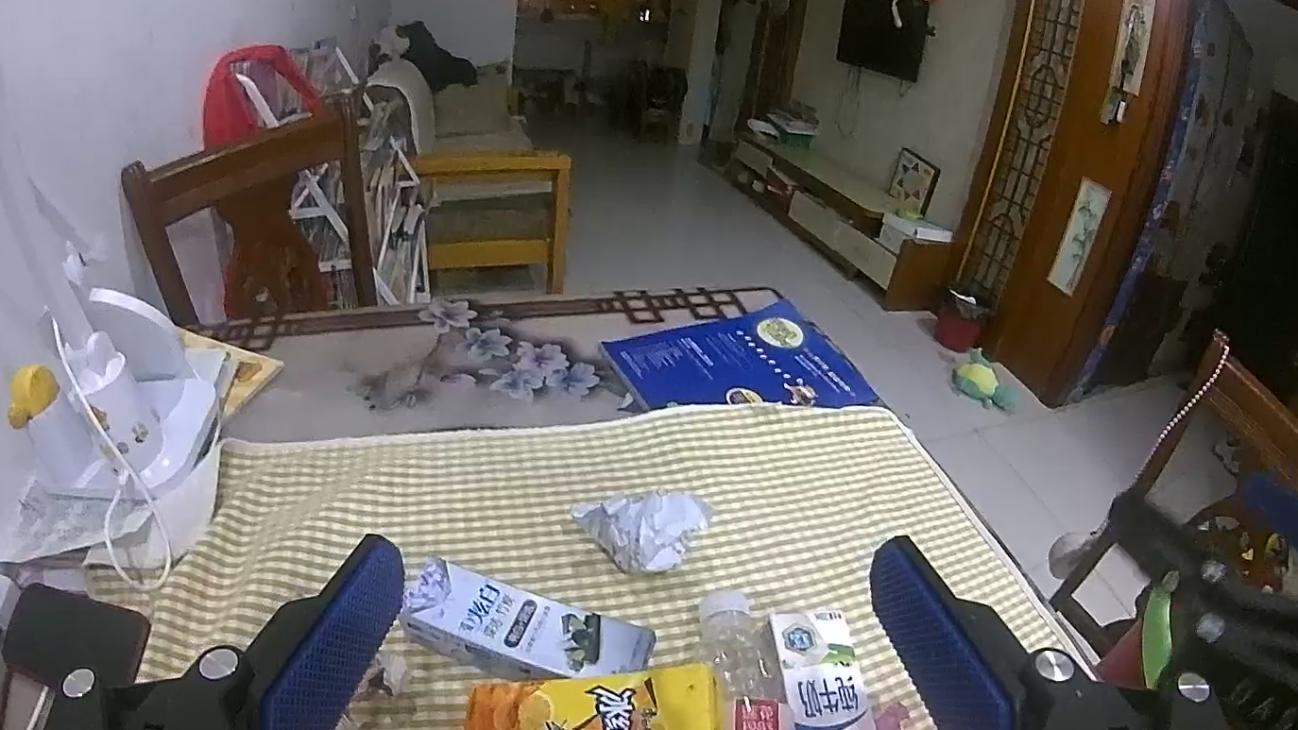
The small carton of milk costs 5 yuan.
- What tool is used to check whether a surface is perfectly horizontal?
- A spirit level
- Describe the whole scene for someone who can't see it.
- A gripper with two blue-padded fingers reaches over a table partly covered by a yellow and white checked cloth, with a few packages, a clear bottle and a crumpled silvery-white lump on it. Beyond the table is a home living area with wooden chairs, a cluttered bookshelf, a low cabinet and a wall-mounted TV. A green and yellow plush toy lies on the pale tiled floor.
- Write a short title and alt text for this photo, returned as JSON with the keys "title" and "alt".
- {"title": "Gripper Over a Checked Tablecloth", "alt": "A two-fingered gripper above a table with a checked cloth, packages and a bottle, with a living room behind."}
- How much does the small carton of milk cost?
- The small carton of milk costs 5 yuan.
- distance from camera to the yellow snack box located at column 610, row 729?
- Looks like 23.7 centimetres.
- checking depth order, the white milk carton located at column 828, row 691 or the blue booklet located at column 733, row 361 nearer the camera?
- The white milk carton is closer.
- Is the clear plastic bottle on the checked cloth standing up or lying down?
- The clear bottle is lying down on the cloth.
